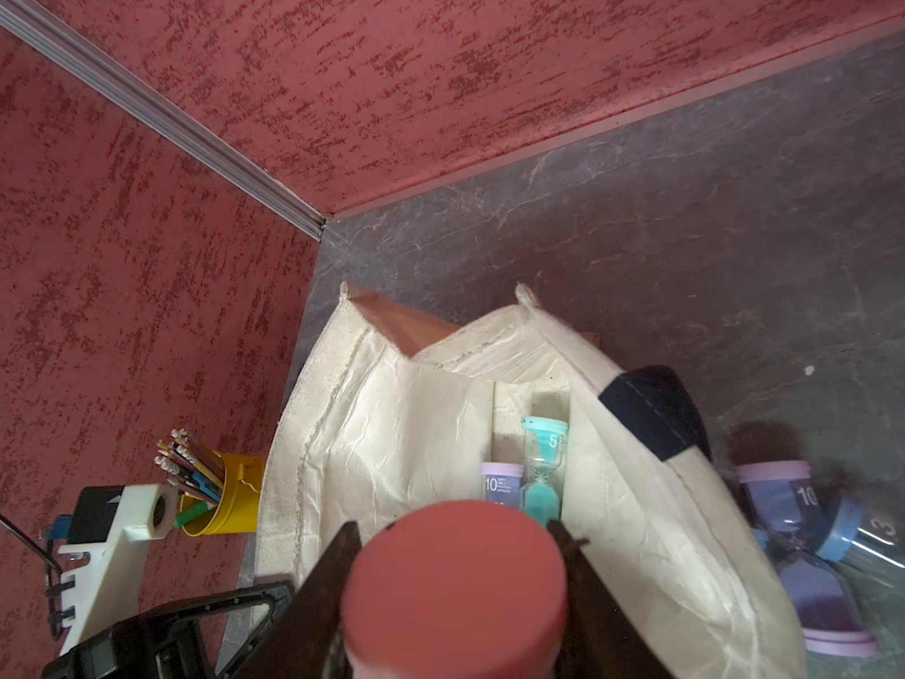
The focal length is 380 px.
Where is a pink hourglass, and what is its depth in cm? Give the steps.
Pixel: (456, 594)
Endpoints: (344, 589), (567, 589)
Size in pixels = 567 - 344 = 223 px
Real size ≈ 4.1 cm
Distance from the camera = focal length * real size / size in pixels = 380 * 4.1 / 223 = 7.0 cm
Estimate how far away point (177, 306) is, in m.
0.574
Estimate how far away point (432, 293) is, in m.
0.537
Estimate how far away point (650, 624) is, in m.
0.239
